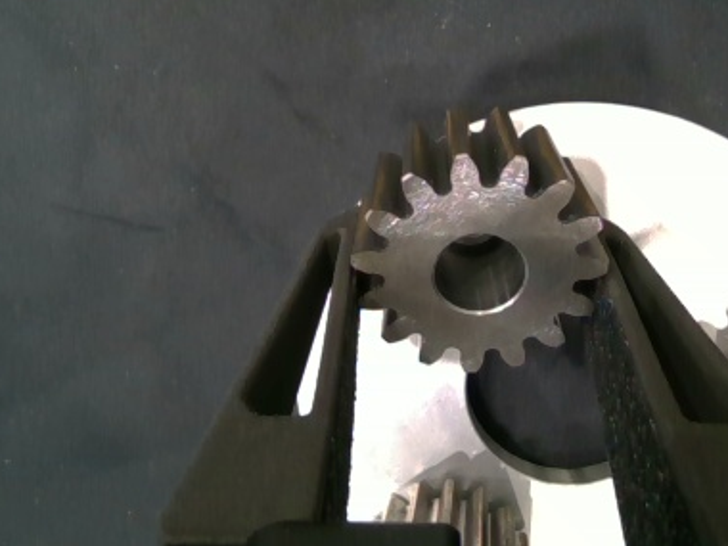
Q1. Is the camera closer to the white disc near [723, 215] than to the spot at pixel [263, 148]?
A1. yes

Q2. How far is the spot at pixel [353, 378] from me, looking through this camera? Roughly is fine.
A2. The spot at pixel [353, 378] lies at roughly 10cm from the camera.

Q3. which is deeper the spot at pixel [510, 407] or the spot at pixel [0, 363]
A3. In terms of distance to the camera, between the spot at pixel [510, 407] and the spot at pixel [0, 363] the larger belongs to the spot at pixel [0, 363].

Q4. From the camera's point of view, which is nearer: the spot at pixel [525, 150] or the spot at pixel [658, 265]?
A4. Comparing the spot at pixel [525, 150] with the spot at pixel [658, 265], the nearer to the camera is the spot at pixel [525, 150].

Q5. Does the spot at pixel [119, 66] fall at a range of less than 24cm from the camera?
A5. yes

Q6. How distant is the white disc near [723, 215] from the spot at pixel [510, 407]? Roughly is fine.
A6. The real-world distance between the spot at pixel [510, 407] and the white disc near [723, 215] is approximately 7cm.

